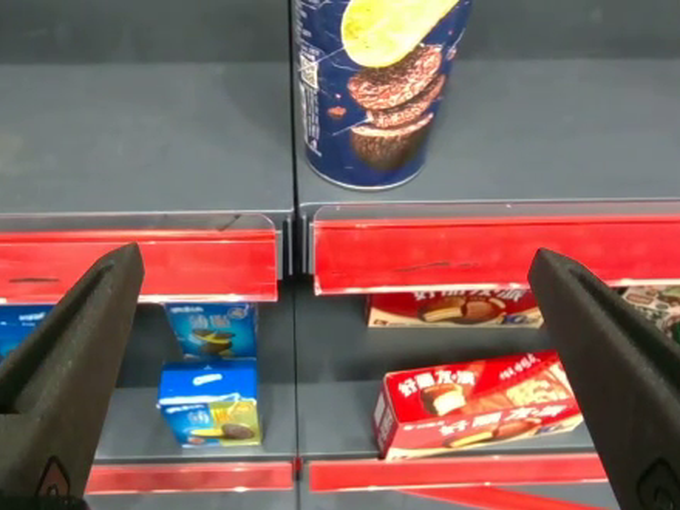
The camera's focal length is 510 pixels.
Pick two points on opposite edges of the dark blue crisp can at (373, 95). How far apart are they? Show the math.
Real span ~ 6.5 cm
Opposite edges: (300, 95), (442, 95)
Span in the image = 442 - 300 = 142 px
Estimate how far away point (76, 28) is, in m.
0.361
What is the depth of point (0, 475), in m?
0.066
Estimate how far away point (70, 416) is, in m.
0.084
